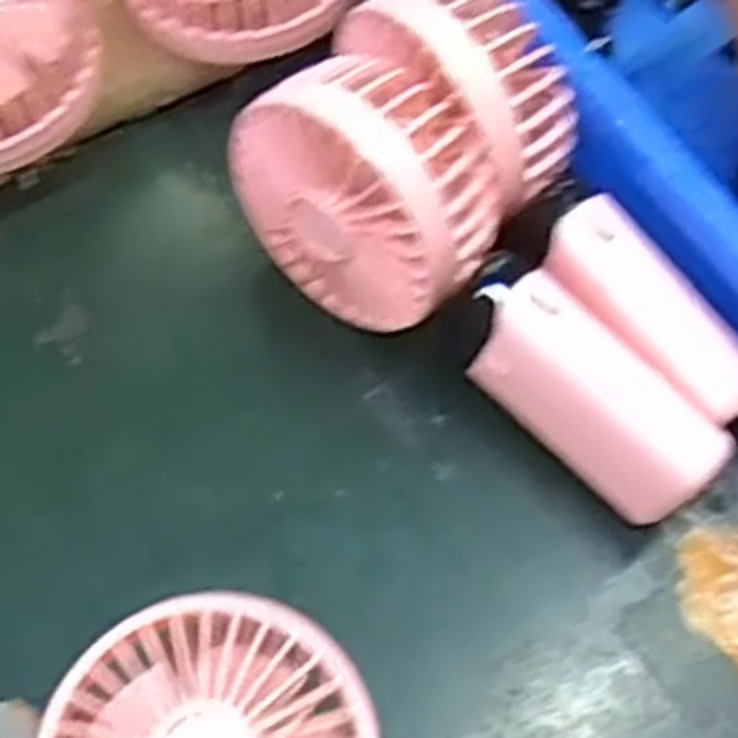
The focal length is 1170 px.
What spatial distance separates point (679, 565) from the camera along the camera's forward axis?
0.382 meters

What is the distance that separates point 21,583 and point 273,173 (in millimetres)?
154

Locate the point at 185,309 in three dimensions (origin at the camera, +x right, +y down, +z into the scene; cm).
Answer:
(-6.6, -2.2, 41.9)

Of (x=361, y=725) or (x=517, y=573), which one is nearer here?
(x=361, y=725)

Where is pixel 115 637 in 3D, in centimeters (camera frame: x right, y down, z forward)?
(-7.0, 7.4, 31.8)

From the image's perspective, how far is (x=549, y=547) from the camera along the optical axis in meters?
0.382

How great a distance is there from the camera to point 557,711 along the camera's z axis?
35.6cm

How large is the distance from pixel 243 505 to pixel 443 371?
0.084 m

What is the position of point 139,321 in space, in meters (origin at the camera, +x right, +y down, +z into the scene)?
(-0.083, -0.017, 0.415)

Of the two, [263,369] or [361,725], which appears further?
[263,369]

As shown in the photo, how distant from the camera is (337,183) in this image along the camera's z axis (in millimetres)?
363

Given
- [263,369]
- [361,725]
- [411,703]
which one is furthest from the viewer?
[263,369]

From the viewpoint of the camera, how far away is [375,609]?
14.51 inches

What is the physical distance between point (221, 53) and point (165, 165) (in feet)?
0.157

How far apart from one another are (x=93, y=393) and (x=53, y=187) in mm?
92

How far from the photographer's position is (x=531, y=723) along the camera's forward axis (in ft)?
1.163

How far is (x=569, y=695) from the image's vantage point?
0.359 meters

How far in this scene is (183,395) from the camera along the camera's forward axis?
0.403 meters

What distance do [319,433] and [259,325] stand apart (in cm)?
4.7

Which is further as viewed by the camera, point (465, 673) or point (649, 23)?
point (649, 23)

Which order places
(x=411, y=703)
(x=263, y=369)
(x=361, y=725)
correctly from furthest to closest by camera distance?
1. (x=263, y=369)
2. (x=411, y=703)
3. (x=361, y=725)

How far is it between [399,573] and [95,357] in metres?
0.131

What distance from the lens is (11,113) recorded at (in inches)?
15.52
